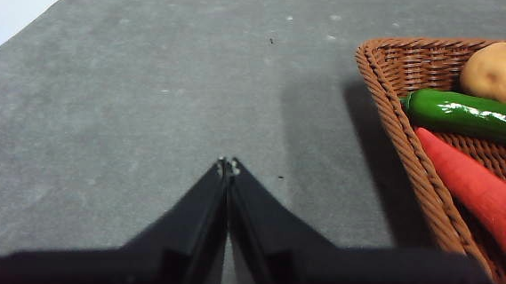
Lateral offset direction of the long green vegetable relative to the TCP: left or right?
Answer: Right.
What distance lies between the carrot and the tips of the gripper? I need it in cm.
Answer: 19.1 cm.
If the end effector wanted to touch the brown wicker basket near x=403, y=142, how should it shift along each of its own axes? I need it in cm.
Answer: Right 10.4 cm, down 4.3 cm, forward 11.1 cm.
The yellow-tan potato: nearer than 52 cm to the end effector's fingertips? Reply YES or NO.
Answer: YES.
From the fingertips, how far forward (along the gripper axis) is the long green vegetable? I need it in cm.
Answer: 18.3 cm.
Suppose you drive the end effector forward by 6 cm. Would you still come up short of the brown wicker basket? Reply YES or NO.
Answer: YES.
